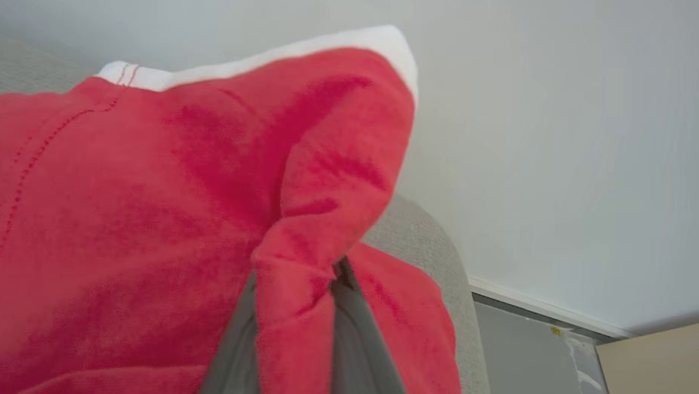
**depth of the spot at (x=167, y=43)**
335 mm

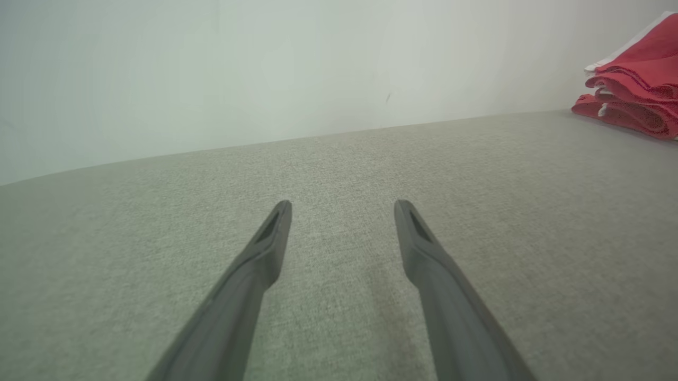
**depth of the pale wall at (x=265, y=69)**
404 mm

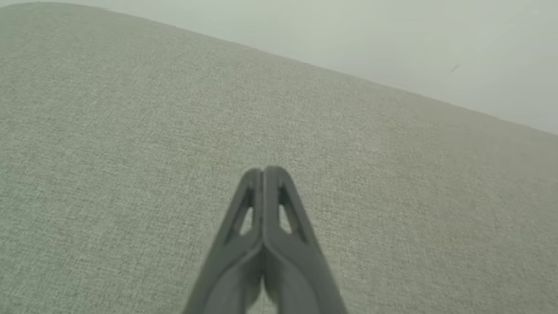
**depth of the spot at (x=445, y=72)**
666 mm

